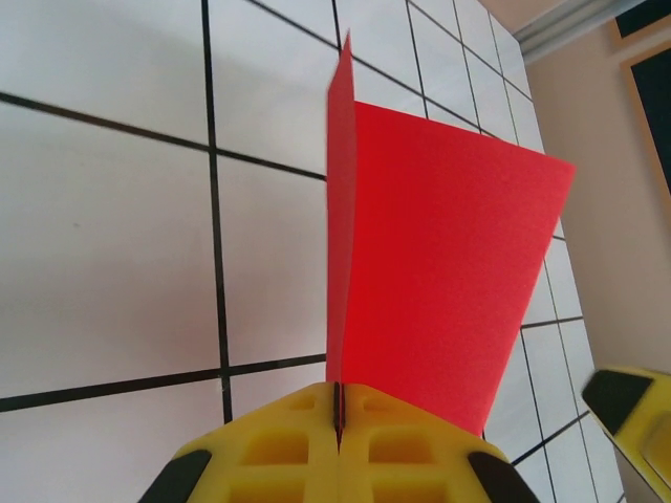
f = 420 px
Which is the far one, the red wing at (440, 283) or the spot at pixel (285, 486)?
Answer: The red wing at (440, 283) lies farther out.
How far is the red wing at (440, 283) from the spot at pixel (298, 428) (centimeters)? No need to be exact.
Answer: Around 5 centimeters, point to point.
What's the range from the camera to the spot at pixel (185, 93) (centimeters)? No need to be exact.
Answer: Roughly 19 centimeters from the viewpoint.
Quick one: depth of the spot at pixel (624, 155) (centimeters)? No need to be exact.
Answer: The spot at pixel (624, 155) sits about 56 centimeters away.
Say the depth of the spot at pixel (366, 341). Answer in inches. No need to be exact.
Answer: Somewhere near 4 inches.
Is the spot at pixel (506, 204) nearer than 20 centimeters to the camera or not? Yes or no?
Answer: Yes
